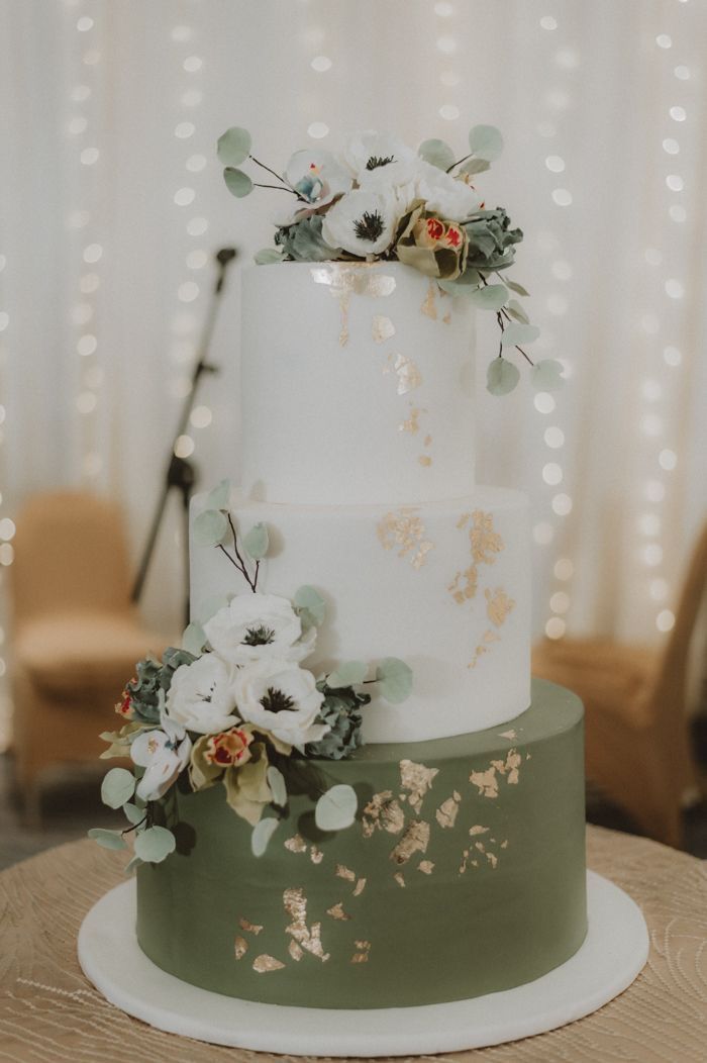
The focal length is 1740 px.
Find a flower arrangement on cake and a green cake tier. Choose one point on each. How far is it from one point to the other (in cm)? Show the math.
Flower arrangement on cake: at (238, 707), depth ~ 109.2 cm
Green cake tier: at (389, 875), depth ~ 111.4 cm
Offset across the image ~ 14.5 cm
Depth offset = 111.4 - 109.2 = 2.2 cm
Straight-line distance = sqrt(offset across the image**2 + depth offset**2) = sqrt(14.5**2 + 2.2**2) = 14.7 cm
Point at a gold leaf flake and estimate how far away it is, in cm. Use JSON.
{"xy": [301, 924], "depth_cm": 111.4}
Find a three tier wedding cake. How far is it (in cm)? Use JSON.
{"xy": [362, 631], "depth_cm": 114.2}
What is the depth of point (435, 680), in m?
1.16
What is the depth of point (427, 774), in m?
1.12
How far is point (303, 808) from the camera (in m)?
1.11
